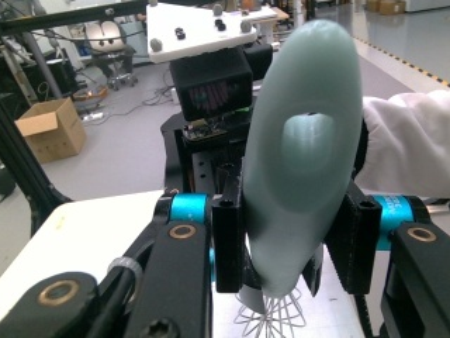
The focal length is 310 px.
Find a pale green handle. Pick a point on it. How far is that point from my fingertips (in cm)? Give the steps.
Where the fingertips would meet: at (280, 186), depth ≈ 11.2 cm
Pale green handle: at (301, 144), depth ≈ 7.8 cm
Ahead = object depth − fingertip depth = 7.8 − 11.2 = -3.4 cm
Right of the fingertips ≈ 0.2 cm
Down from the fingertips ≈ -1.3 cm
Straight-line distance = √(ahead² + right² + down²) = √((-3.4)² + 0.2² + (-1.3)²) = 3.6 cm
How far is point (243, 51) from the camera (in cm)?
17.3
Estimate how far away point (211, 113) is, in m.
0.18
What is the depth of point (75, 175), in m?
2.14
